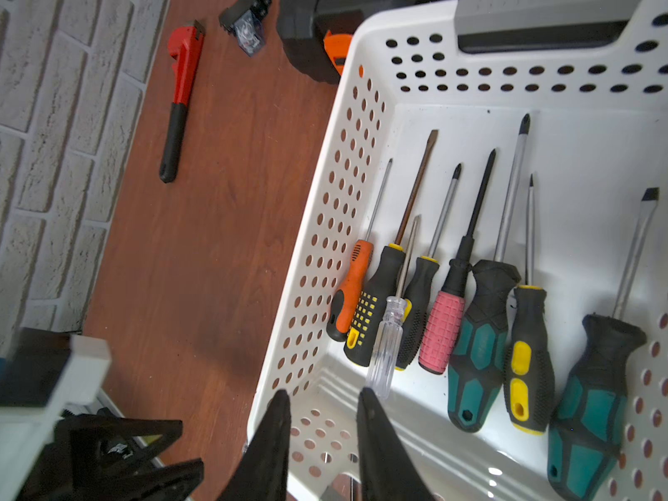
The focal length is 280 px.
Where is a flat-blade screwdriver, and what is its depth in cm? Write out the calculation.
Pixel: (382, 284)
Opposite edges: (352, 362), (436, 129)
Size in the image = √((436 − 352)² + (362 − 129)²) = 248 px
Real size ≈ 19.1 cm
Depth = focal length × real size ÷ size in the image = 280 × 19.1 ÷ 248 = 21.6 cm
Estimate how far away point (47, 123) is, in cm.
45.6
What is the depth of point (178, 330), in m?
0.37
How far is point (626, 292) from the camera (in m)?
0.17
